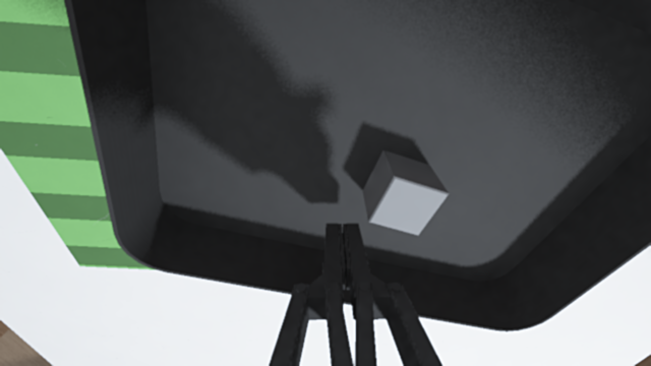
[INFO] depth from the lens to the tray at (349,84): 5.8 in
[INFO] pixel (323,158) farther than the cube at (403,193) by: 1.0 in
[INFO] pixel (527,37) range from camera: 5.3 in
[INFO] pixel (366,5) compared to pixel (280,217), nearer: Pixel (366,5)
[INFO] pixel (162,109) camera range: 6.1 in
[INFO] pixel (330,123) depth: 6.3 in
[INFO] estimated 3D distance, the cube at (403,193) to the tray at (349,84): 2.7 in
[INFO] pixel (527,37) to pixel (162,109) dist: 8.0 in
